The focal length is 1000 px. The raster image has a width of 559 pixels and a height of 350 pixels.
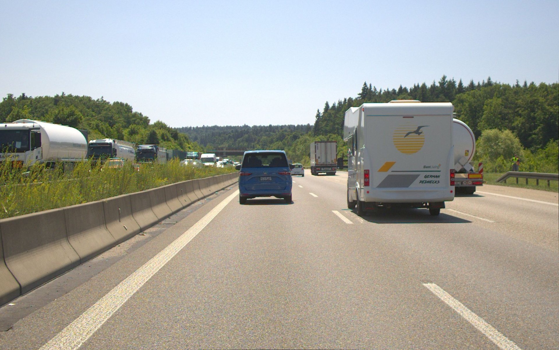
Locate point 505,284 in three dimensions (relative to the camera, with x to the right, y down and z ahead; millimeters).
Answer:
(2746, 1353, 12024)

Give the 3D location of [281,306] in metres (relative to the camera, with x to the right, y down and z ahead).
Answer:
(0.04, 1.36, 10.17)

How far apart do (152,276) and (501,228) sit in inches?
419

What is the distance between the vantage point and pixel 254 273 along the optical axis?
43.7 feet

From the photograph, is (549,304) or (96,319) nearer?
(96,319)

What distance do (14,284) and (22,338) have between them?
7.94 feet

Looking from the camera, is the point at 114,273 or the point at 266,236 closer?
the point at 114,273

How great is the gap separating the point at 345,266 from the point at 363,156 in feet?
47.9

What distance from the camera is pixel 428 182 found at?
937 inches

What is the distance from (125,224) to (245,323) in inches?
411

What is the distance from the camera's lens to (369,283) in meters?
12.2

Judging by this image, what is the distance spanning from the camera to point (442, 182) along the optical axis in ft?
78.1

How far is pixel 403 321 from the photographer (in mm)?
9328

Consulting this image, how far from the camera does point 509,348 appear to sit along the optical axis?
8039mm

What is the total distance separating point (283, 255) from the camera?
15.7m

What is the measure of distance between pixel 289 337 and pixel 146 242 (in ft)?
34.8

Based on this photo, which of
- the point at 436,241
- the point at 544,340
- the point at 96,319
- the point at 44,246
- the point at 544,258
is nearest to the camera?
the point at 544,340

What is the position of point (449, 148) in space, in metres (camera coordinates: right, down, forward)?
(4.10, -0.55, 23.83)

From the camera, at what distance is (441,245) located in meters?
17.4

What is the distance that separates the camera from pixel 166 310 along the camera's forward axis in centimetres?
1001

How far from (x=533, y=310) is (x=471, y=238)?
8.87 metres

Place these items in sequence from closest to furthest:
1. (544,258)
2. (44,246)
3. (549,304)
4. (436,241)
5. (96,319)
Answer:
1. (96,319)
2. (549,304)
3. (44,246)
4. (544,258)
5. (436,241)

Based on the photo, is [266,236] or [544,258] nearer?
[544,258]
